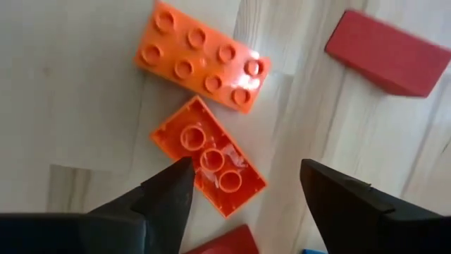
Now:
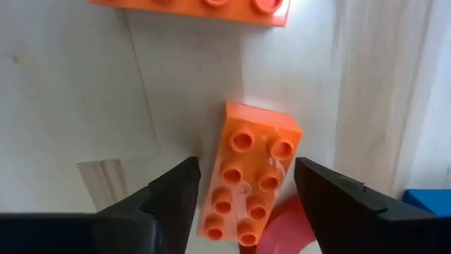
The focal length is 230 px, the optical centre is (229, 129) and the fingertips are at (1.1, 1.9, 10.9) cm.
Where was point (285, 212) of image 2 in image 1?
[212, 248]
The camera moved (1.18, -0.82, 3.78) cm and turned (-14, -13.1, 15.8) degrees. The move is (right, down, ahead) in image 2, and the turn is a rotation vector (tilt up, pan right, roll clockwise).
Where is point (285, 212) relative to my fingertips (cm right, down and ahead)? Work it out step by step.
Same point in image 1: (212, 248)
Lens distortion: small
Without the rotation = (212, 248) rotated by (14, 13.1, -15.8) degrees = (287, 179)
Disparity in y = 179 - 212 = -33 px
Pixels from centre = 179 - 129 = 50 px
Depth = (focal length * move down - pixels from centre * move ahead) / disparity = (230 * (-0.82) - 50 * 3.78) / (-33) = (-188.6 - 189) / (-33) = -377.6 / (-33) = 11.4 cm
Right of the camera = (x - centre x) * depth / focal length = (285 - 229) * 11.4 / 230 = 2.8 cm
Down from the camera = (y - centre y) * depth / focal length = (212 - 129) * 11.4 / 230 = 4.1 cm
Offset = (right, down, depth) - fingertips = (2.8, 4.1, 11.4) - (1.1, 1.9, 10.9) = (1.7, 2.2, 0.5) cm
Would closing now pinch that exact spot? no
